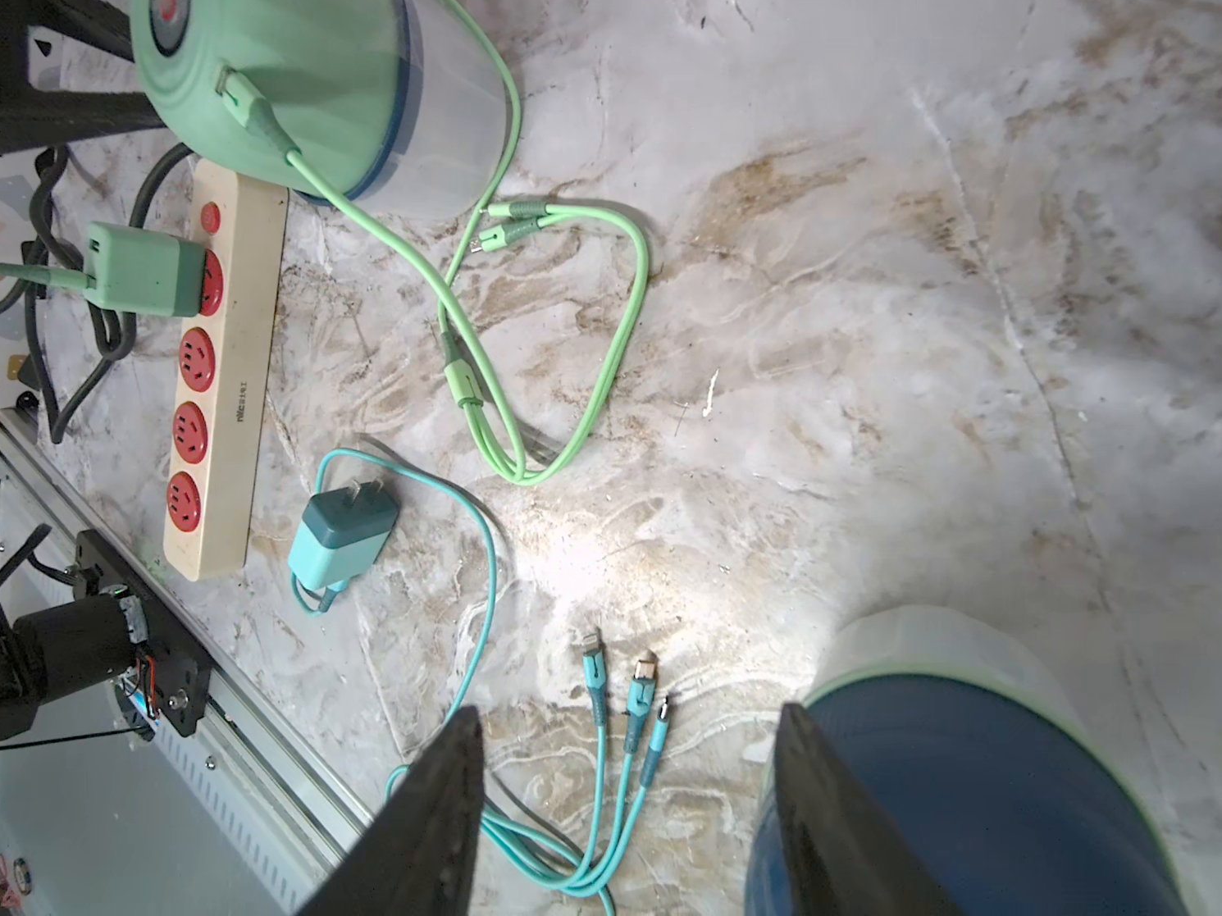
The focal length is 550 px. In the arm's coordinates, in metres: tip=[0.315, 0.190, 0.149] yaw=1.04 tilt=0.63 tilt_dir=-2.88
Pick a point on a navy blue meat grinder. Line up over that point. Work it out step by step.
Navy blue meat grinder: pixel (987, 783)
Where the gripper would land: (792, 551)
Offset right in the picture ≈ 0.055 m
Offset up in the picture ≈ -0.014 m
Picture right, in the arm's axes = (cos(yaw), sin(yaw)) = (cos(1.04), sin(1.04)) = (0.506, 0.862)
Picture up, in the arm's axes = (-sin(yaw), cos(yaw)) = (-0.862, 0.506)
Move = offset right × picture right + offset up × picture up = 0.055 × (0.506, 0.862) + (-0.014) × (-0.862, 0.506) = (0.040, 0.040) m
New position = tip + move = (0.315, 0.190) + (0.040, 0.040) = (0.355, 0.230) m
Length of the move = √(0.040² + 0.040²) = 0.057 m
Lined up before the move (within 0.02 m)? 0.057 ≥ 0.02, so no
